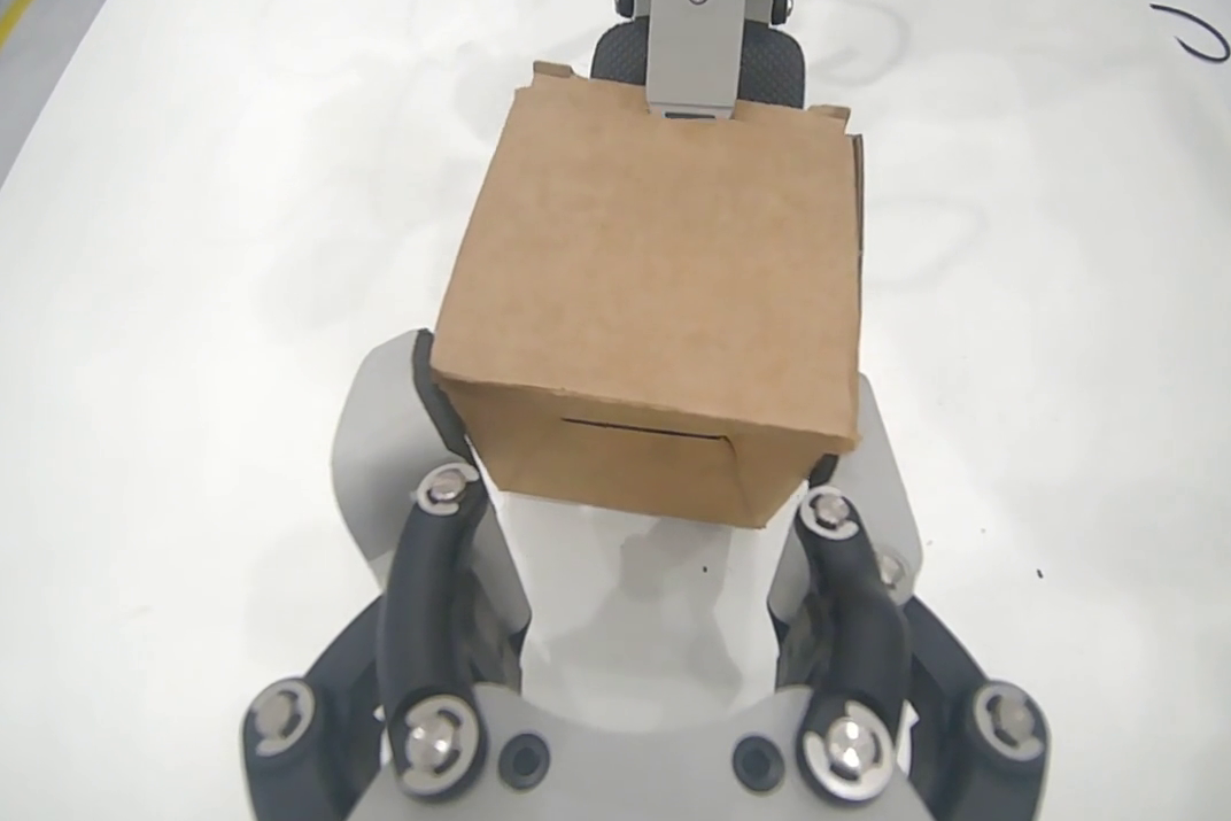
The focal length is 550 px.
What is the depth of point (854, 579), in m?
0.077
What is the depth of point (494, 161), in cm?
11.7
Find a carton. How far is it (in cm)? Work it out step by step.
Pixel: (658, 265)
Edge pixels: (452, 273), (859, 327)
Apparent size = sqrt((859 - 452)^2 + (327 - 273)^2) = 411 px
Physical size ≈ 7.6 cm
Distance from the camera = focal length * physical size / apparent size = 550 * 7.6 / 411 = 10.2 cm
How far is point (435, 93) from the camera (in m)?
0.248
